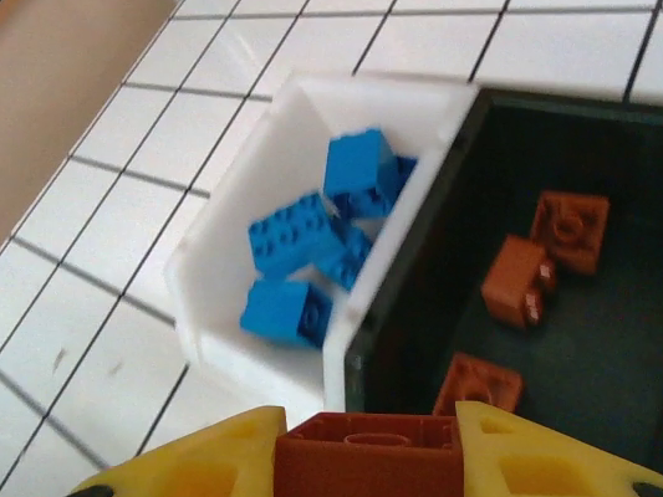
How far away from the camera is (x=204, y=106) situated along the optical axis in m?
0.465

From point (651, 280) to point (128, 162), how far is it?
441 millimetres

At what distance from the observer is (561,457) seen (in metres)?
0.067

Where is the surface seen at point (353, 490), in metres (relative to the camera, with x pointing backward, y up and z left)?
(-0.071, -0.035, -0.003)

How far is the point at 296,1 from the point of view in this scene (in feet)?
1.576

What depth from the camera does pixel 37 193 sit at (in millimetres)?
567

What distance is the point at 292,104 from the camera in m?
0.292

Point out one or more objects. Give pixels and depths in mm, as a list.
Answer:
- black bin [631, 358]: 214 mm

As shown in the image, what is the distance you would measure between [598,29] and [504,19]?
0.067 m

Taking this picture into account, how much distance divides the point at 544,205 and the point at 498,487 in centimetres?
20.7

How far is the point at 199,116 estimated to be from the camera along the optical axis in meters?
0.461

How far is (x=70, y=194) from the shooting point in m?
0.496

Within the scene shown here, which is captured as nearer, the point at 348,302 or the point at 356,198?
the point at 348,302

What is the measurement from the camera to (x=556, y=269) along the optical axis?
0.807 ft

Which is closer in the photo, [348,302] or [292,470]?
[292,470]

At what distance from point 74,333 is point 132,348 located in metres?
0.071

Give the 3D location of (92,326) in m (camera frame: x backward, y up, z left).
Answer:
(-0.391, -0.061, 0.186)

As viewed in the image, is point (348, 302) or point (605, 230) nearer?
point (348, 302)
